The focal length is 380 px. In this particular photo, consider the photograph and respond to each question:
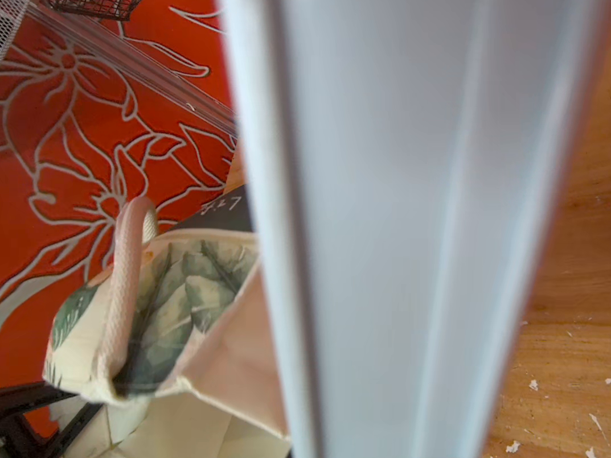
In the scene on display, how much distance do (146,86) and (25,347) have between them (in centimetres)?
44.2

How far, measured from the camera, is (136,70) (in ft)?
2.492

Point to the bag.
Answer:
(176,454)

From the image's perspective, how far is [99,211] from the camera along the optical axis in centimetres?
71.4

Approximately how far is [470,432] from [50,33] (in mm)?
836

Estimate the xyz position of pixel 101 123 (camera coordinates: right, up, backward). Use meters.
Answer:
(-0.336, 0.169, -0.732)

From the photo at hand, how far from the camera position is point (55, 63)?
702 millimetres

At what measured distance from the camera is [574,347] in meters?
0.247

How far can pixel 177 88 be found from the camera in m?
0.794

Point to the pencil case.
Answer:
[407,189]

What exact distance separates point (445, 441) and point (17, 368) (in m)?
0.718

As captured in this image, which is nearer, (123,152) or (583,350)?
(583,350)

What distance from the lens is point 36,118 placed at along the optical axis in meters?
0.677

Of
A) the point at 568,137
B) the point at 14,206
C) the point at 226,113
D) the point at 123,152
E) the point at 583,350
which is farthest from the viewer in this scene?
the point at 226,113

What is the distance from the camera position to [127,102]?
761 millimetres

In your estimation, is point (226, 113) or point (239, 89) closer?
point (239, 89)

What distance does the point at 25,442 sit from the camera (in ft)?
1.078

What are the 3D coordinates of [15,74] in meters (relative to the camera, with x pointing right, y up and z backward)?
(-0.424, 0.217, -0.668)

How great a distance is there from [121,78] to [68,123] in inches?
4.76
